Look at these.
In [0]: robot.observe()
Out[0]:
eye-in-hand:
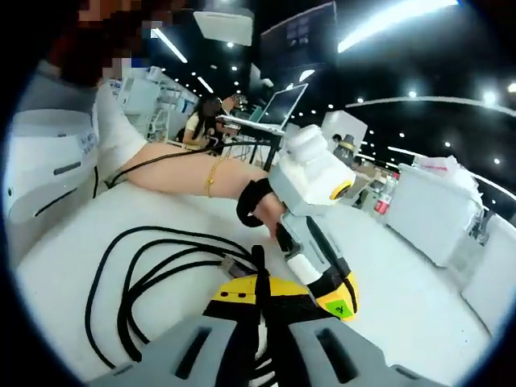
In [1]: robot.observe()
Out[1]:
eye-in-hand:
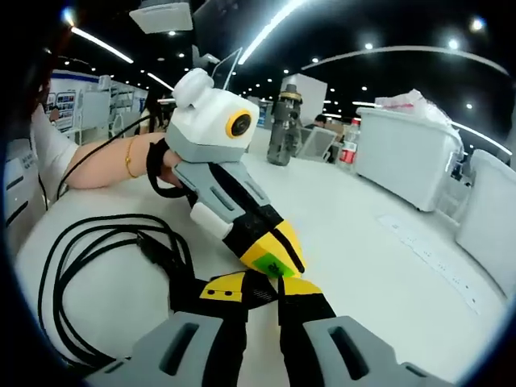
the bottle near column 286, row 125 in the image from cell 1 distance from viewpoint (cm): 46
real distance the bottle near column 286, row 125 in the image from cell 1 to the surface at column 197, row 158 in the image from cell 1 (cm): 38
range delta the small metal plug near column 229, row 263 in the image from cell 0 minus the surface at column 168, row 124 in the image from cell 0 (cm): -139
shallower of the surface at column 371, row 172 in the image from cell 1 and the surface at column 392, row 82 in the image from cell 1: surface at column 371, row 172 in the image from cell 1
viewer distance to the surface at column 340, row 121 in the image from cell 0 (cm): 420
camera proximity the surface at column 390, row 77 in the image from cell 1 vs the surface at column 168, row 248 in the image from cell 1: surface at column 168, row 248 in the image from cell 1
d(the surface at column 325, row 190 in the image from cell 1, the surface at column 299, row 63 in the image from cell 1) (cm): 469
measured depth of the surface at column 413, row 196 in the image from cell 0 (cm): 48
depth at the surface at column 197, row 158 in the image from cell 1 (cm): 13
